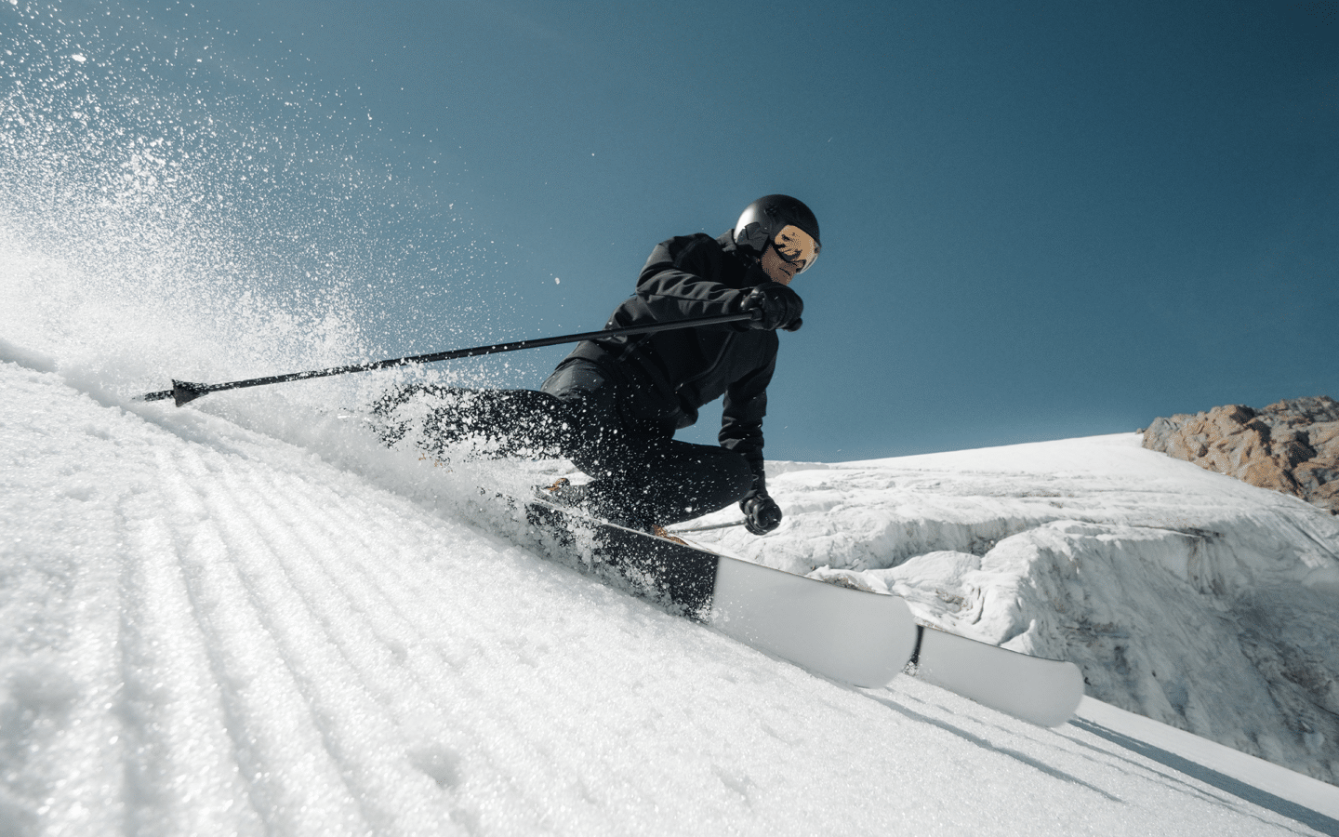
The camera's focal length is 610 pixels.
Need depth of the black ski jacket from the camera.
1.6 metres
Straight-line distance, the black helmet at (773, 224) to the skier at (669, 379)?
0.6 metres
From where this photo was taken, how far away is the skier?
1.6 metres
